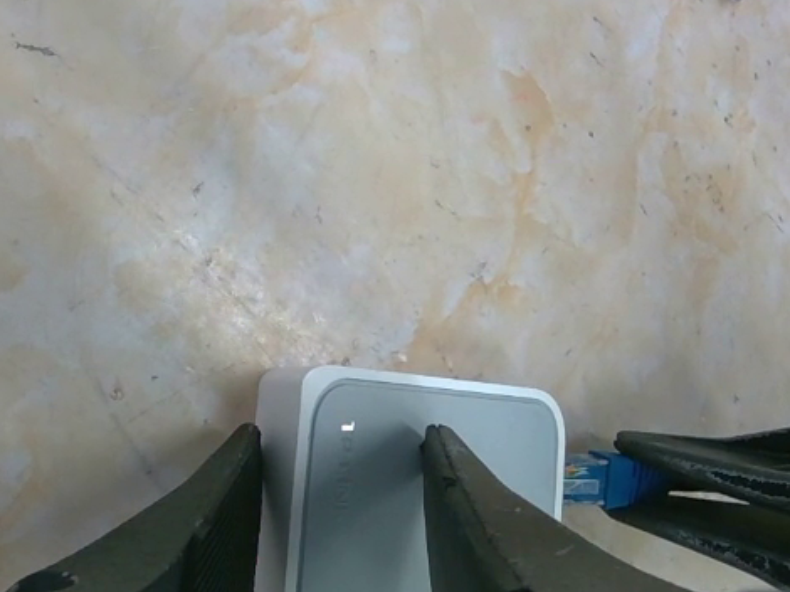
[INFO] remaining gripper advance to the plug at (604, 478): 13 millimetres
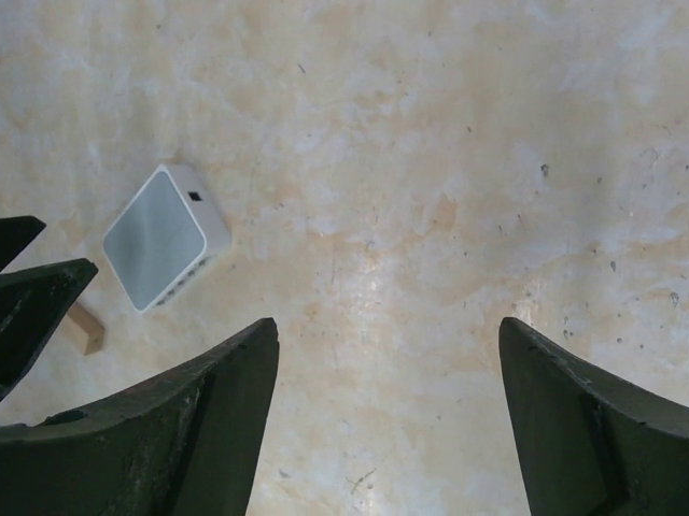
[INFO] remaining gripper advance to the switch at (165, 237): 142 millimetres
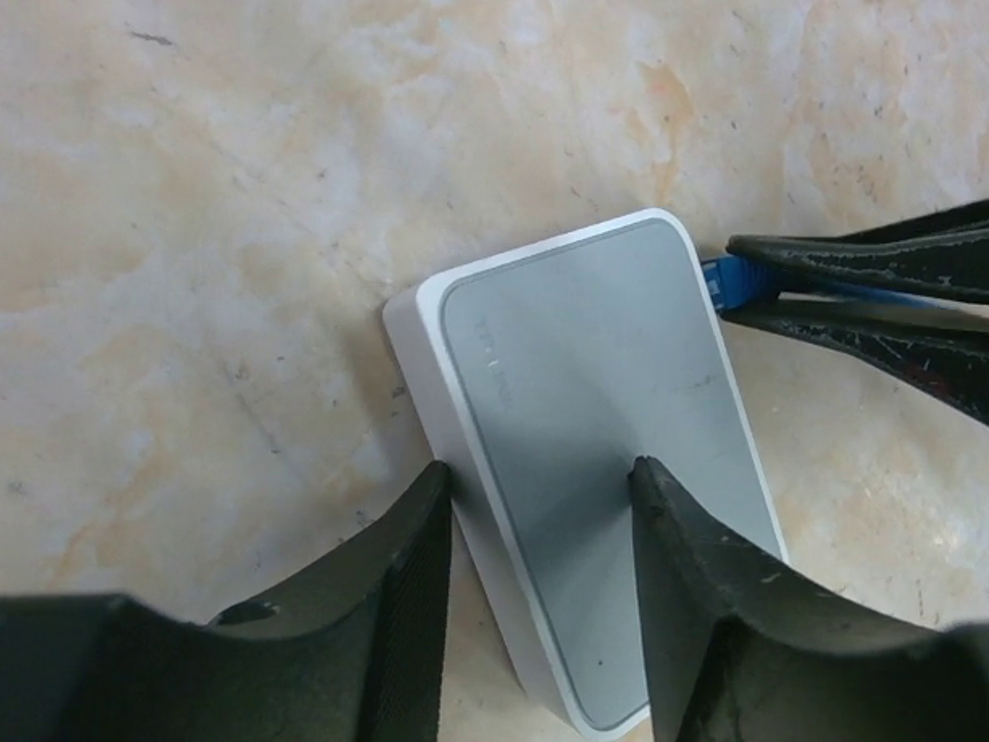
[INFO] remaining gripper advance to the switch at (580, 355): 20 millimetres
